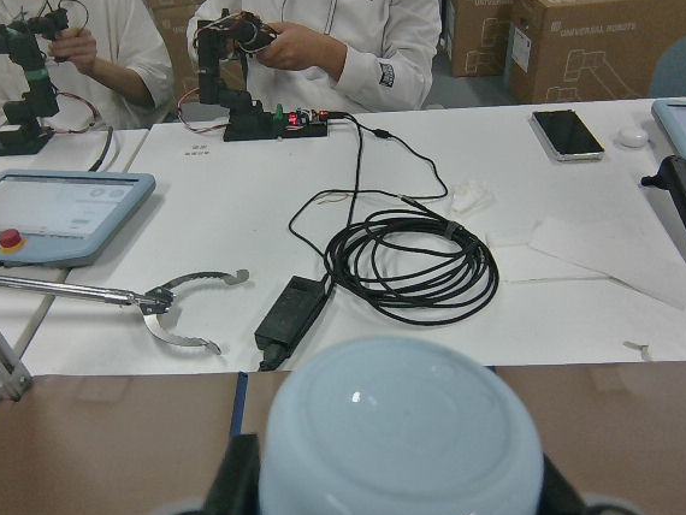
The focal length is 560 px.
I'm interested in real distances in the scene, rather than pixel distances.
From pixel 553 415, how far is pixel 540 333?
0.18 meters

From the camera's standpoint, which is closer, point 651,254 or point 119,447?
point 119,447

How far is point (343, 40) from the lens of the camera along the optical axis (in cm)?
124.5

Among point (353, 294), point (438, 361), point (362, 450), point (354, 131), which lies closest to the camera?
point (362, 450)

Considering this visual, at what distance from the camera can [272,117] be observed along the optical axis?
107.5cm

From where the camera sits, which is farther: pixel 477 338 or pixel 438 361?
pixel 477 338

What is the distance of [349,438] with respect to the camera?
11.2 centimetres

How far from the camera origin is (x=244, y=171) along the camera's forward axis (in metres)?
0.97

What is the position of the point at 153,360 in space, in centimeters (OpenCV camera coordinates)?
(-22.5, 12.2, 66.3)

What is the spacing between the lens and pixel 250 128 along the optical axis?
105.3 centimetres

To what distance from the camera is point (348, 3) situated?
1211 mm

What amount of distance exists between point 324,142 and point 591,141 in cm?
46.3

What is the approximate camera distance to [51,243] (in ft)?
2.61

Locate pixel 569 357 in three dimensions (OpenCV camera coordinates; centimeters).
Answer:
(25.6, 11.4, 63.4)

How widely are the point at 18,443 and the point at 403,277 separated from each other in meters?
0.45

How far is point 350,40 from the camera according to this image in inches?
49.07

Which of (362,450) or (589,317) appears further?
(589,317)

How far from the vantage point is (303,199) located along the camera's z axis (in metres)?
0.90

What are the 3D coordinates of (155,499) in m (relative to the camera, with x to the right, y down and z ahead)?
(-0.153, 0.198, 0.455)

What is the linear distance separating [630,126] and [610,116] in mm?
50

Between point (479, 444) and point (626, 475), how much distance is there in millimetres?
414

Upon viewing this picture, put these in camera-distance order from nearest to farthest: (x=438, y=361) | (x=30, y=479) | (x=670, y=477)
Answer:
(x=438, y=361), (x=670, y=477), (x=30, y=479)
